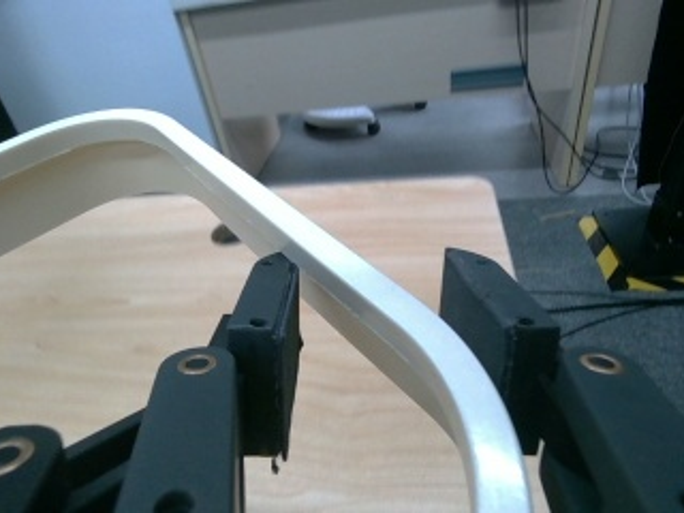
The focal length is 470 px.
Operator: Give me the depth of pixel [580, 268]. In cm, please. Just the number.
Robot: 123.2
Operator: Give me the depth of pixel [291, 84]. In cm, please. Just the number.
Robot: 147.4
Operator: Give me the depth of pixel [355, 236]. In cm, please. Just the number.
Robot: 42.1
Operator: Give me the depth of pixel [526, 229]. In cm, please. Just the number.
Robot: 138.7
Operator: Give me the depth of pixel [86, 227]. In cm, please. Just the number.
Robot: 50.6
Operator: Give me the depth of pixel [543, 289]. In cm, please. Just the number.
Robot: 118.6
